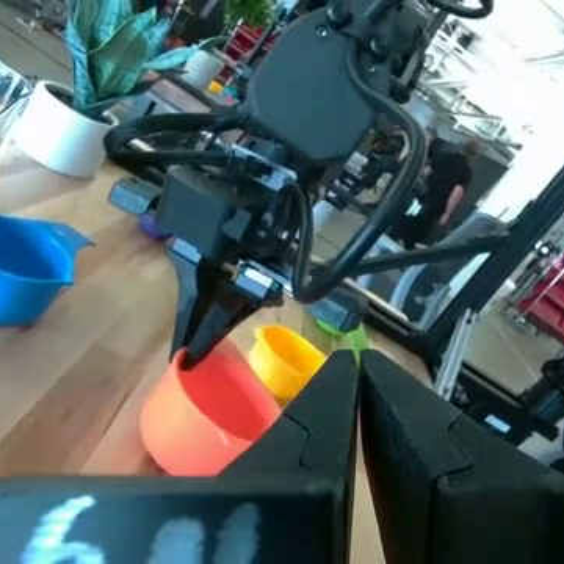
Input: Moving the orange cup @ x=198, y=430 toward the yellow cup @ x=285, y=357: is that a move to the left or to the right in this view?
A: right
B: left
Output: A
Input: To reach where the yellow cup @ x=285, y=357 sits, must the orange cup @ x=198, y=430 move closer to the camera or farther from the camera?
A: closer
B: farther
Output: B
